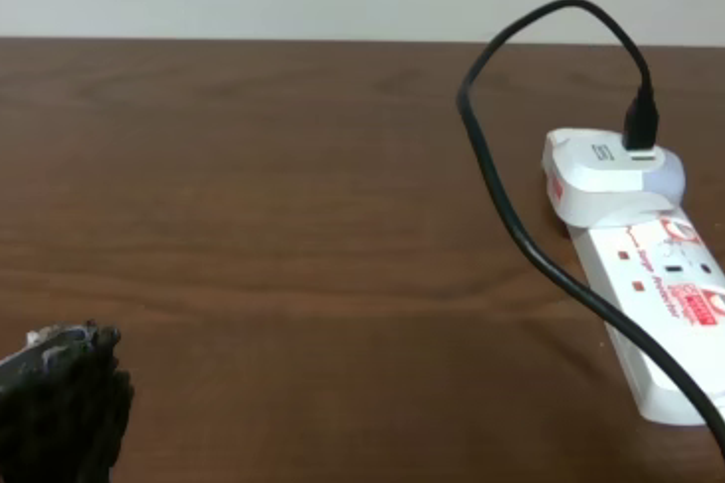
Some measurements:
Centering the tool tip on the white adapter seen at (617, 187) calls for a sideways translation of 9.8 cm right.
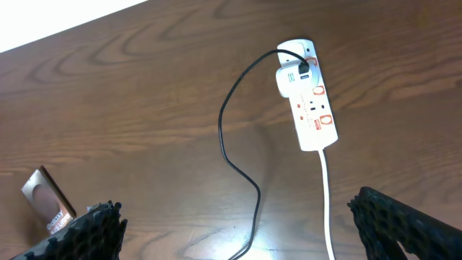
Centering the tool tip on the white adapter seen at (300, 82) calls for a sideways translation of 11.8 cm right.
